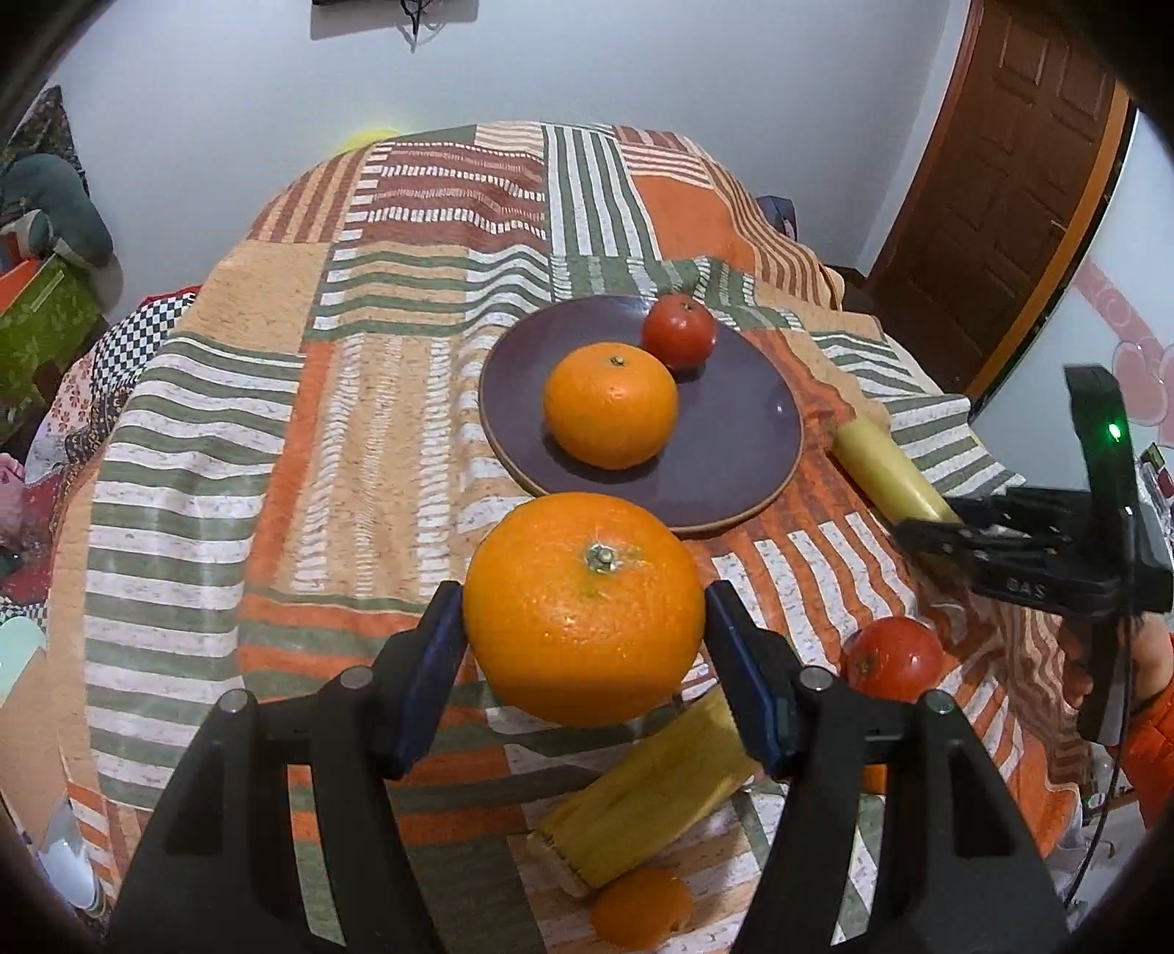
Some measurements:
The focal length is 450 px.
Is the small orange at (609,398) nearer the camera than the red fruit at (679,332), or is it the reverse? The small orange
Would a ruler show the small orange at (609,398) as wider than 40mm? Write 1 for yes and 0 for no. 1
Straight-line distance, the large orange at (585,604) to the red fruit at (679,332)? 21cm
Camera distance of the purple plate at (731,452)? 25cm
